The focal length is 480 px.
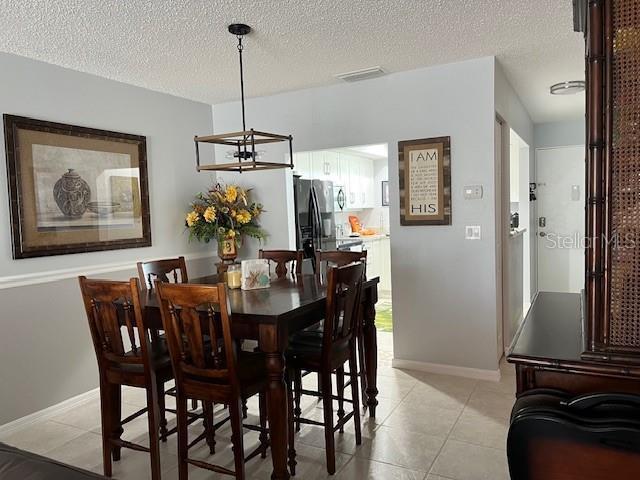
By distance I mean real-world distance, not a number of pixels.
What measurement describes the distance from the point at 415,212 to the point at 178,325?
2273 mm

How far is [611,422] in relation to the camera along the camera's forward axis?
1291mm

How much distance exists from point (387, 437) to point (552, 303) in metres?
1.28

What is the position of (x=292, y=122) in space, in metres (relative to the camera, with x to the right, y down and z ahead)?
(-0.25, -1.08, 4.40)

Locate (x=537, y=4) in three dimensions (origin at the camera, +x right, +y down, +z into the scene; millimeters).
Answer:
(1206, -1306, 2650)

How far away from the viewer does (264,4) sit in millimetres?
2523

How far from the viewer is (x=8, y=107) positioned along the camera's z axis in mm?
3127

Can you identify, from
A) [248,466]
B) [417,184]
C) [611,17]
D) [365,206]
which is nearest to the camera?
[611,17]

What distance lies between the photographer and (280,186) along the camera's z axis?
458cm

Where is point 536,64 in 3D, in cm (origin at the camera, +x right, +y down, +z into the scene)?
(171, -139, 378)

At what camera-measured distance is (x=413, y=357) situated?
400cm

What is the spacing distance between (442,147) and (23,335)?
328 centimetres

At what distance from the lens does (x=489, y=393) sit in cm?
343

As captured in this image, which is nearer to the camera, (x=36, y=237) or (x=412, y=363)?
(x=36, y=237)

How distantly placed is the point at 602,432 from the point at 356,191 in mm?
6096

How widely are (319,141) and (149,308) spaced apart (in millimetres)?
2347

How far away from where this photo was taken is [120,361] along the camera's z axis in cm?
239

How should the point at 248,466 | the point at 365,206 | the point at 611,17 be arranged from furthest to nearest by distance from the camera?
1. the point at 365,206
2. the point at 248,466
3. the point at 611,17

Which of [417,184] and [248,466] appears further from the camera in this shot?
[417,184]

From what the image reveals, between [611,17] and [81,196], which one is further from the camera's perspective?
[81,196]

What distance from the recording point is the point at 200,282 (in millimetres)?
3258

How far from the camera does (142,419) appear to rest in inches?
128

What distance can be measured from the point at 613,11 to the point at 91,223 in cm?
348
